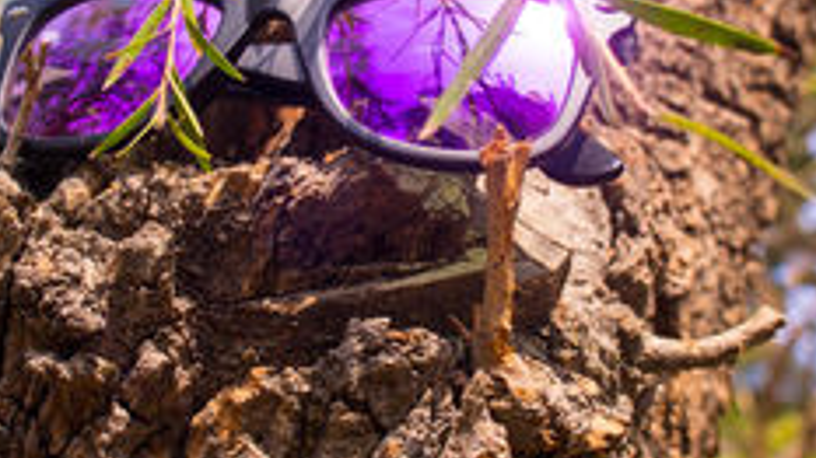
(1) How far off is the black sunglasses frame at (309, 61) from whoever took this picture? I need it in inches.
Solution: 12.2 in
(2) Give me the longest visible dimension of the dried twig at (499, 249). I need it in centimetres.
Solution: 4.8 cm
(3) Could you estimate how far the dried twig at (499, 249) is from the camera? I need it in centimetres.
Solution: 26.1 cm
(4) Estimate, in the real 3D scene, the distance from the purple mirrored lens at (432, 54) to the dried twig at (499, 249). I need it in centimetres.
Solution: 6.9 cm
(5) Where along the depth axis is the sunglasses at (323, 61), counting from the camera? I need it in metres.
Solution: 0.311 m
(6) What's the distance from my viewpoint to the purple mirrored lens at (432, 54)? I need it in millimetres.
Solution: 314 mm
